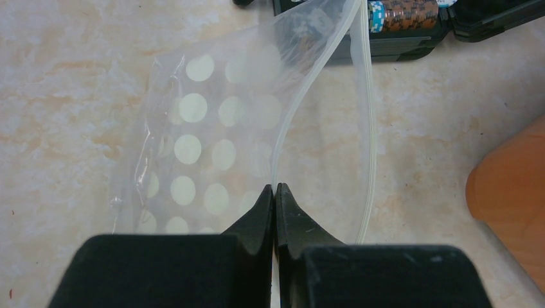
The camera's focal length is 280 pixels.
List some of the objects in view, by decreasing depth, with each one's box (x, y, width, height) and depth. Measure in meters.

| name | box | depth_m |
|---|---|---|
| black plastic case | [272, 0, 273, 62] | 0.332 |
| orange object | [466, 116, 79, 176] | 0.271 |

